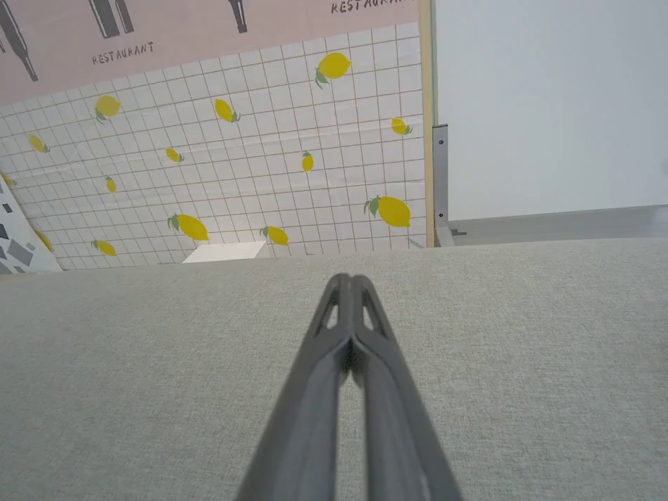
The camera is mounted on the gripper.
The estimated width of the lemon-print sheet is 48.4cm.
